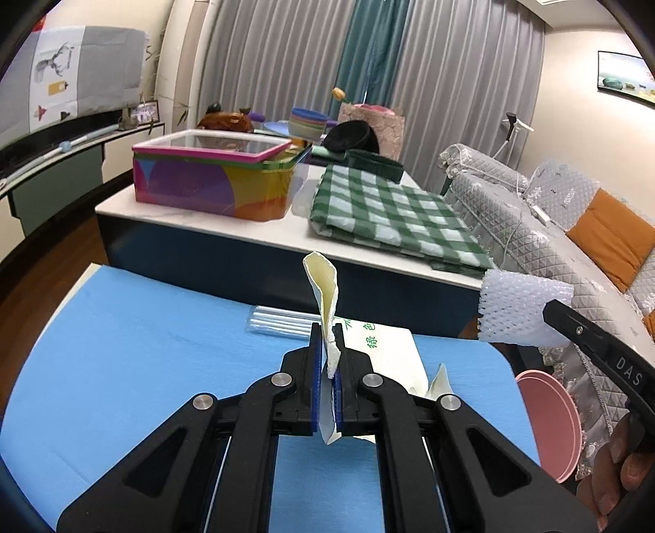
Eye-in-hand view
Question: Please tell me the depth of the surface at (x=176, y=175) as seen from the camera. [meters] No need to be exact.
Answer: Estimated at 0.26 meters.

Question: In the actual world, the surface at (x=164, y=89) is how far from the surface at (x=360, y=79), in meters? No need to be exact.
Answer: I'd say 1.44 meters.

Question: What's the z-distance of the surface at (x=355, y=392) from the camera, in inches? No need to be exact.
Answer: I'd estimate 3 inches.

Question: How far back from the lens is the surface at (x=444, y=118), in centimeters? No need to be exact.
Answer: It's 164 centimeters away.

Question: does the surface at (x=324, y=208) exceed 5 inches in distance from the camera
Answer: yep

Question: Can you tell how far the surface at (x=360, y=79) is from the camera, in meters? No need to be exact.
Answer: About 1.52 meters.

